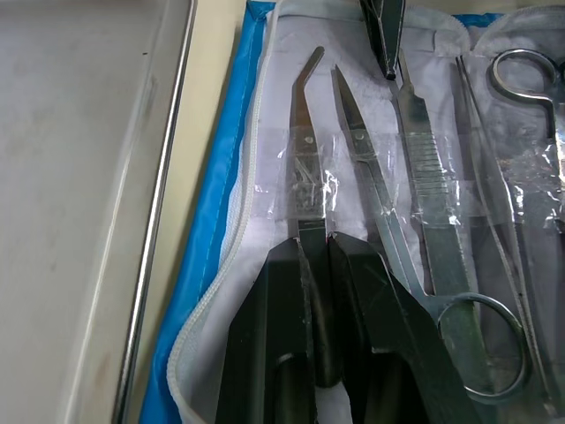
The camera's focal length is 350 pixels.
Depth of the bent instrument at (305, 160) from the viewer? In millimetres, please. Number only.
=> 114
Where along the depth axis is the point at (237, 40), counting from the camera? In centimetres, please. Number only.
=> 14.8
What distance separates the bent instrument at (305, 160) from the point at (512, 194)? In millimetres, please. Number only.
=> 64
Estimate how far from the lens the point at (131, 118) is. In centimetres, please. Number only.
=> 13.3
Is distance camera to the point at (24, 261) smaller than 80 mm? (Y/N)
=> N.
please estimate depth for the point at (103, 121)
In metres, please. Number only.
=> 0.137
